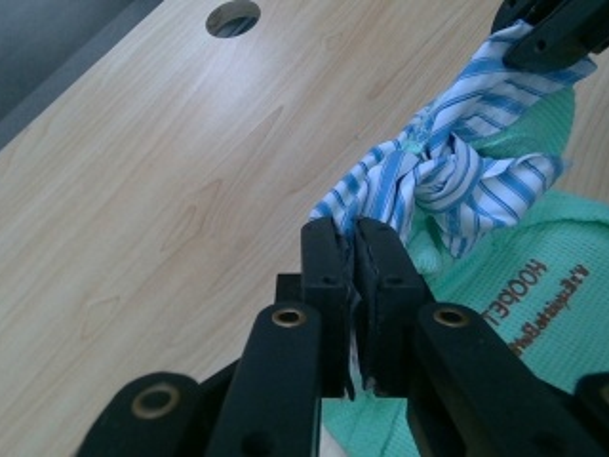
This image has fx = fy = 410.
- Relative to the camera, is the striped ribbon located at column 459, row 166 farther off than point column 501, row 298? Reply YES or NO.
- NO
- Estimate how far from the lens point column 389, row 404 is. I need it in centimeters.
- It's about 20.0 centimeters away.
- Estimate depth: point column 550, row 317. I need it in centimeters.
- The camera is 20.4 centimeters from point column 550, row 317.
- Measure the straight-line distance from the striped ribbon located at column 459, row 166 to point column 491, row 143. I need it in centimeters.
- It comes to 3.1 centimeters.
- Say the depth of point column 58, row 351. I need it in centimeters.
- About 24.4 centimeters.
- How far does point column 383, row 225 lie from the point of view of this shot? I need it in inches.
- That's 3.8 inches.
